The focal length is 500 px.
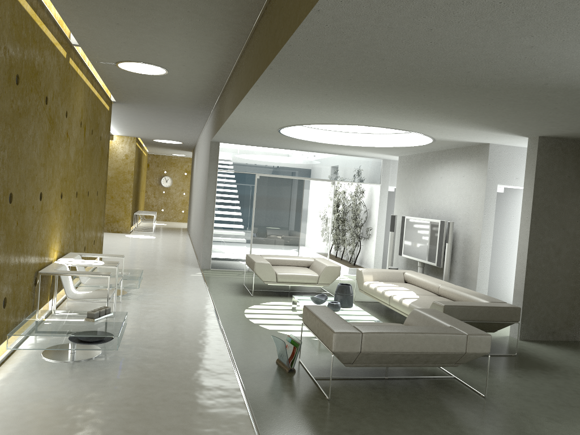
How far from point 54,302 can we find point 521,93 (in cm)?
552

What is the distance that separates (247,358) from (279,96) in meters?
2.72

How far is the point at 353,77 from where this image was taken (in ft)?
14.0

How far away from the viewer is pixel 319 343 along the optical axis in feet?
18.9

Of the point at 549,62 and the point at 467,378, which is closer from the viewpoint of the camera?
the point at 549,62

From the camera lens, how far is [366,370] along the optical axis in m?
4.96

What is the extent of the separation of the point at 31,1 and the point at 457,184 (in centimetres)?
655

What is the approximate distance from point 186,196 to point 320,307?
21090 mm

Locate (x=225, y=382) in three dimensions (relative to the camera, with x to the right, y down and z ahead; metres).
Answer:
(-0.56, 1.43, 4.35)

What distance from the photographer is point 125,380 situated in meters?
4.22

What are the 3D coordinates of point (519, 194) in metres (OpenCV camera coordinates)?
(3.62, -0.36, 7.93)

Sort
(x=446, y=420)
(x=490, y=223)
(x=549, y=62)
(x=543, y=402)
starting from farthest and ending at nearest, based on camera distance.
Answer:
(x=490, y=223) > (x=543, y=402) > (x=446, y=420) > (x=549, y=62)

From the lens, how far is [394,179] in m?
11.6

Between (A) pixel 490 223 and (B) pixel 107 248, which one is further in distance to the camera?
(B) pixel 107 248

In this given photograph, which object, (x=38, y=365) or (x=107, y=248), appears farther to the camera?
(x=107, y=248)

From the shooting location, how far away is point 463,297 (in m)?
6.57

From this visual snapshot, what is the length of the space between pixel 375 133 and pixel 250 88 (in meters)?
4.48

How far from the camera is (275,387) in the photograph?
433 cm

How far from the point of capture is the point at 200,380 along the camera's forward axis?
4347 mm

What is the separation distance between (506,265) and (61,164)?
261 inches

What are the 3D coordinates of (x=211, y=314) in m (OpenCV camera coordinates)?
(-1.06, 1.30, 6.77)

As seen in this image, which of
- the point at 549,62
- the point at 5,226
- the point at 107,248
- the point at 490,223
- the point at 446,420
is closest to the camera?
the point at 549,62

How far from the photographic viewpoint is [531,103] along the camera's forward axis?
15.5ft
